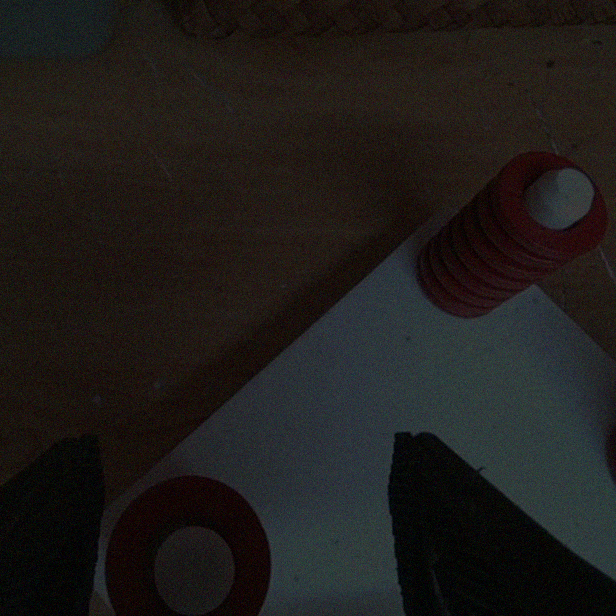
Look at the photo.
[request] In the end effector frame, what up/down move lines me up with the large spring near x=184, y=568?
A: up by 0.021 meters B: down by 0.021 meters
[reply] B
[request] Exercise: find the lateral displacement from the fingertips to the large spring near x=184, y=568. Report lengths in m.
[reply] Left by 0.010 meters.
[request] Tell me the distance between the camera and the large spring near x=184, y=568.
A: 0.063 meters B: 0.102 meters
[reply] B
